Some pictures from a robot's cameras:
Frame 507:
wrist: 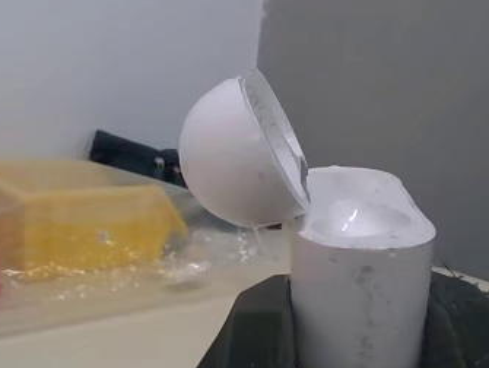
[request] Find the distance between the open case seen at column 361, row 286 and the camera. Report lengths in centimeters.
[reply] 7.4 cm.
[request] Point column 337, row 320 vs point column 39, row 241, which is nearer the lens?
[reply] Point column 337, row 320.
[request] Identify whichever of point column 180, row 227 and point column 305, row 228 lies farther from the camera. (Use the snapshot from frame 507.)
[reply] Point column 180, row 227.
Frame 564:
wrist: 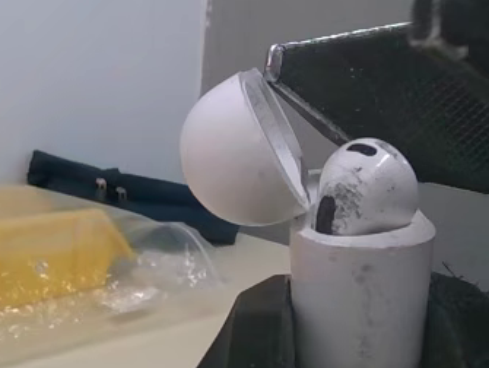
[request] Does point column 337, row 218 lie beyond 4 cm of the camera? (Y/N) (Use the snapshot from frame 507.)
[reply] Y.
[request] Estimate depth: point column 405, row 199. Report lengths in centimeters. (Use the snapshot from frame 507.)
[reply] 8.5 cm.
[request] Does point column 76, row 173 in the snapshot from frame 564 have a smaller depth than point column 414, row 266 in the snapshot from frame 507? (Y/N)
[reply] N.
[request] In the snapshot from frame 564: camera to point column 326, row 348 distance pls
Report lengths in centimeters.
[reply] 7.6 cm.
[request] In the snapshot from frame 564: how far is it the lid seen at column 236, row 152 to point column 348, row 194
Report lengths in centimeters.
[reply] 1.7 cm.
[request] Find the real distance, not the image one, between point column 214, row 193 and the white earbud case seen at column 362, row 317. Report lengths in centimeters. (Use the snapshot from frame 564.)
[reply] 2.8 cm.
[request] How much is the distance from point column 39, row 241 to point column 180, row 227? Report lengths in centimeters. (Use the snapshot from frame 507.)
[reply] 14.1 cm.
